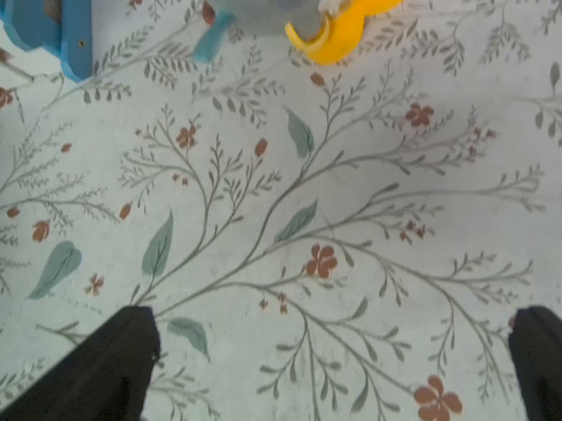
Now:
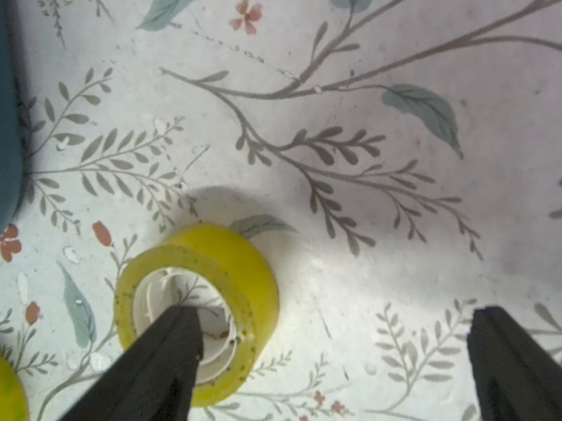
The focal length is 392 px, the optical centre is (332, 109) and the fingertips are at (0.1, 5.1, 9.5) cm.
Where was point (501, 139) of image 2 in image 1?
[230, 345]
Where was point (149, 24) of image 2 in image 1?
[34, 295]
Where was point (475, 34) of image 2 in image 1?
[215, 283]
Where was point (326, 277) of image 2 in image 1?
out of view
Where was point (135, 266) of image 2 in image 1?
out of view
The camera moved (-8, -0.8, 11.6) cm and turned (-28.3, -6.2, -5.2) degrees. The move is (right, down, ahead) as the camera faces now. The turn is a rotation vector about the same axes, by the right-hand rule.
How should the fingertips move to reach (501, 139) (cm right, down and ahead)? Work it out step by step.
Match in image 1: (230, 345)
Lens distortion: small
With the camera's turn undone = (230, 345) rotated by (28.3, 6.2, 5.2) degrees = (276, 119)
Parallax in x = 276 - 501 = -225 px
Pixels from centre = 276 - 332 = -56 px
Depth = (focal length * move right - pixels from centre * move ahead) / parallax = (392 * (-8) - (-56) * 11.6) / (-225) = (-3136 - (-649.6)) / (-225) = -2486.4 / (-225) = 11.1 cm
Right of the camera = (x - centre x) * depth / focal length = (501 - 332) * 11.1 / 392 = 4.8 cm
Down from the camera = (y - centre y) * depth / focal length = (139 - 109) * 11.1 / 392 = 0.8 cm
Offset = (right, down, depth) - fingertips = (4.8, 0.8, 11.1) - (0.1, 5.1, 9.5) = (4.7, -4.3, 1.6) cm
Between the fingers? no
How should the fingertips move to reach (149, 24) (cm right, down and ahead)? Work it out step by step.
Match in image 1: (34, 295)
Lens distortion: small, but non-square pixels can throw off triangulation
Depth ~ 13.3 cm
Right of the camera ~ -6.2 cm
Down from the camera ~ -2.7 cm
Offset = (right, down, depth) - fingertips = (-6.2, -2.7, 13.3) - (0.1, 5.1, 9.5) = (-6.3, -7.8, 3.8) cm
Between the fingers? no
